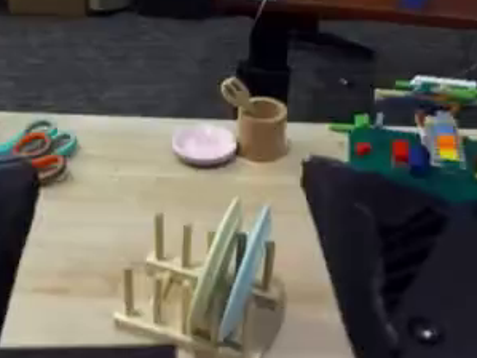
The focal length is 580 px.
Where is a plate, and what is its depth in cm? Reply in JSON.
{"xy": [264, 222], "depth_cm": 43.7}
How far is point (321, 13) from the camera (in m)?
1.444
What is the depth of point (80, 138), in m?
0.751
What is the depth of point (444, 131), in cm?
62.1
